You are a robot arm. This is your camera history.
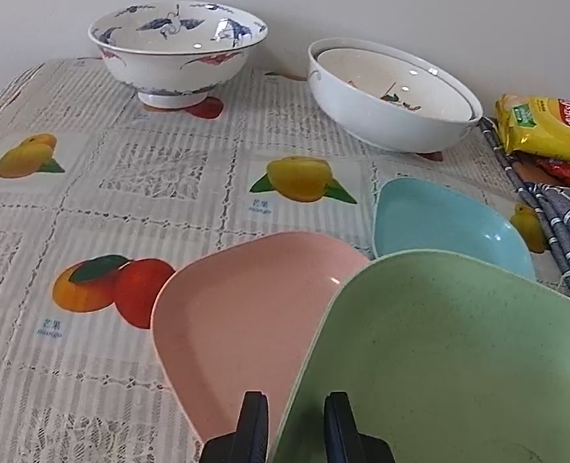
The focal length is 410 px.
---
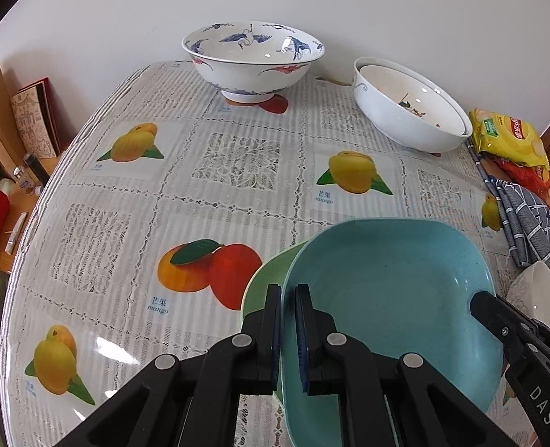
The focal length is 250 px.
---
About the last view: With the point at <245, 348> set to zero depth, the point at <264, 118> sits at 21.0 cm.
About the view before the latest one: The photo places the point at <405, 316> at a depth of 14.7 cm.
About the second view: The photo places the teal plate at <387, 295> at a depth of 13.7 cm.
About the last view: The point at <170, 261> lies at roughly 18.3 cm from the camera.
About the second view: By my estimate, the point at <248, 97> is 28.7 cm from the camera.
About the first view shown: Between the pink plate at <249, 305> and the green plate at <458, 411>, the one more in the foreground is the green plate.
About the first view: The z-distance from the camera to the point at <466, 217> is 33.4 cm.
